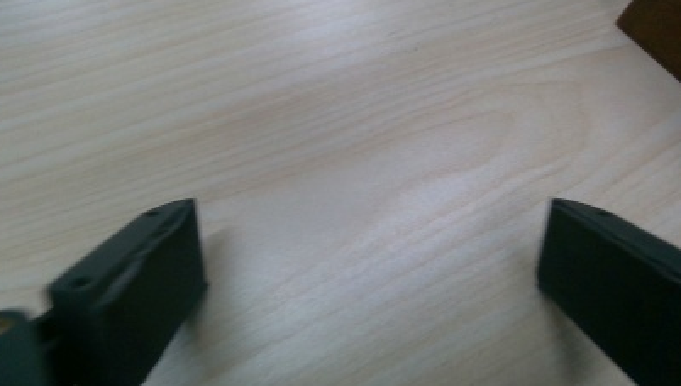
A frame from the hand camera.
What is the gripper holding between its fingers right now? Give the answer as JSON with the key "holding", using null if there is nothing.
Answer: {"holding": null}
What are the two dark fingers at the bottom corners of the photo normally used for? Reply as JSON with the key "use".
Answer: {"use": "gripping and picking up objects"}
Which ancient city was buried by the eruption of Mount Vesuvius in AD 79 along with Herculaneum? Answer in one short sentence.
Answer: Pompeii was buried along with Herculaneum.
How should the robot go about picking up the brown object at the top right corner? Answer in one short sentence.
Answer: Move the camera to see the whole object first, since only a corner of it is in view, then grip it gently.
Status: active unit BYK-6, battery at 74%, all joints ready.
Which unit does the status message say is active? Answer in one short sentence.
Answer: The active unit is BYK-6.
what is distance between the box at (664, 27) and point (163, 254)
I need it in centimetres. A rough figure will do. Format: JSON
Answer: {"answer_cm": 17}
Point (603, 141) and point (405, 7): which of them is farther from the lens? Format: JSON
Answer: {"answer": "point (405, 7)"}
